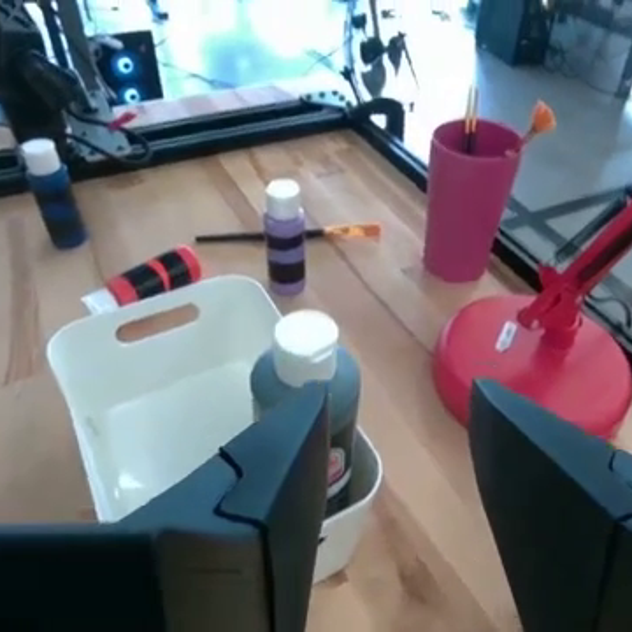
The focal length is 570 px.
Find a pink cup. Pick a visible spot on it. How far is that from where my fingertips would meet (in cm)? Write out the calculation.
Where the fingertips would meet: pixel (412, 407), depth: about 10.9 cm
Pink cup: pixel (471, 178), depth: about 45.8 cm
Forward = object depth - fingertip depth = 45.8 - 10.9 = 34.9 cm
Right of the fingertips: about 8.1 cm
Down from the fingertips: about -12.4 cm
Total distance = sqrt(forward^2 + right^2 + down^2) = sqrt(34.9^2 + 8.1^2 + (-12.4)^2) = 37.9 cm
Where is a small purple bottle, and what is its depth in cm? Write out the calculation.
Pixel: (283, 220)
Edges: (284, 179), (284, 294)
Apparent size = 294 - 179 = 115 px
Physical size: about 10.1 cm
Distance from the camera = focal length * physical size / apparent size = 570 * 10.1 / 115 = 50.1 cm
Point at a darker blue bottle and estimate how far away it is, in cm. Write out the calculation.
Pixel: (50, 181)
Edges: (36, 140), (70, 249)
Apparent size = sqrt((70 - 36)^2 + (249 - 140)^2) = 114 px
Physical size: about 10.3 cm
Distance from the camera = focal length * physical size / apparent size = 570 * 10.3 / 114 = 51.5 cm
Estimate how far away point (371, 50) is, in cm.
244.5
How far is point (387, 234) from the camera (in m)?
0.582
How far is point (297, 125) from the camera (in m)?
0.729
